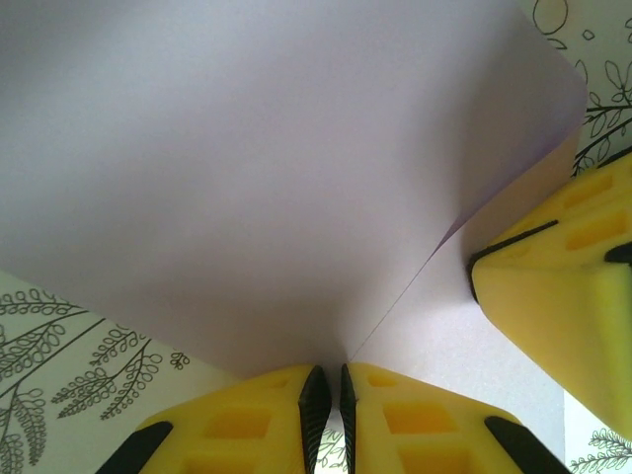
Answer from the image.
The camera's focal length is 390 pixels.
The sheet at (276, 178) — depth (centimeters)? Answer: 7.9 centimeters.
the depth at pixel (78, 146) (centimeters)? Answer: 6.9 centimeters.
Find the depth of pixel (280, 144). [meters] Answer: 0.077 meters.
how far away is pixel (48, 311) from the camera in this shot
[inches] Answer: 2.9 inches.
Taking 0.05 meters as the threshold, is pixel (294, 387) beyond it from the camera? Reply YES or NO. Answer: YES.
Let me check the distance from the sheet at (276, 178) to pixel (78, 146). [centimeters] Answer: 3.7 centimeters.
